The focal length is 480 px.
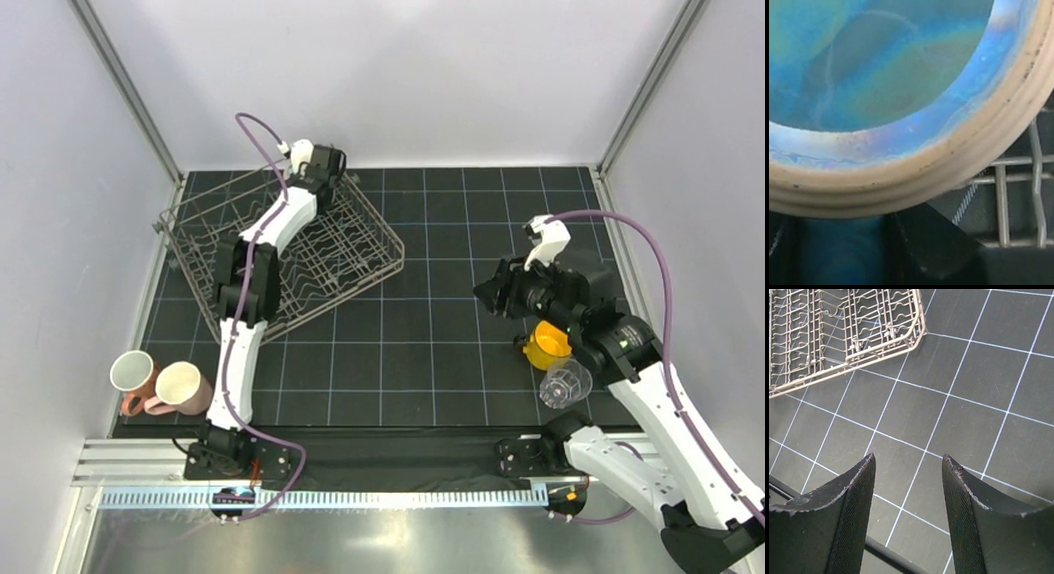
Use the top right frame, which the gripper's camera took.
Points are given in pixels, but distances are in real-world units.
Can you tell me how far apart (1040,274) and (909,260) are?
42 mm

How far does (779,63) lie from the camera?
0.260ft

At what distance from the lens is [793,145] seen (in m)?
0.080

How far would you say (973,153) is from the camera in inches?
3.16

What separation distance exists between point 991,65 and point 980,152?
0.047ft

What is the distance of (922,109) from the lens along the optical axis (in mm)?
81

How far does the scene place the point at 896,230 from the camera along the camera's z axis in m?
0.094

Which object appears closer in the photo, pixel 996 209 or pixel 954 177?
pixel 954 177

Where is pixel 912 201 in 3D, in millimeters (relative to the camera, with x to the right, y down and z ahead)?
(0, 10, 84)

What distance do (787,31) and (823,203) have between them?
0.030 m

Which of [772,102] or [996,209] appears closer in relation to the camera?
[772,102]

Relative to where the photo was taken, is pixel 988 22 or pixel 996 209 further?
pixel 996 209

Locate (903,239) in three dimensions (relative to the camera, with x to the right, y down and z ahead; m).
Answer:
(-0.002, 0.018, 0.088)

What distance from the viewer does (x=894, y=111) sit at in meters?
0.081

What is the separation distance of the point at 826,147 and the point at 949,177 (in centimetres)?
2.1

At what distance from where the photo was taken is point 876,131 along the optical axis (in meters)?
0.081

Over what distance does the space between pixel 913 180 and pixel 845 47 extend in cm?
2.5

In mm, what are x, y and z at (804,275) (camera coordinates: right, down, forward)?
(-22, 27, 97)

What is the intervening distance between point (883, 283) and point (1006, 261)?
6.3 centimetres

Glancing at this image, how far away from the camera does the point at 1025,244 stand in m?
0.218

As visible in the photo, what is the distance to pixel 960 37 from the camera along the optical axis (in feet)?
0.268
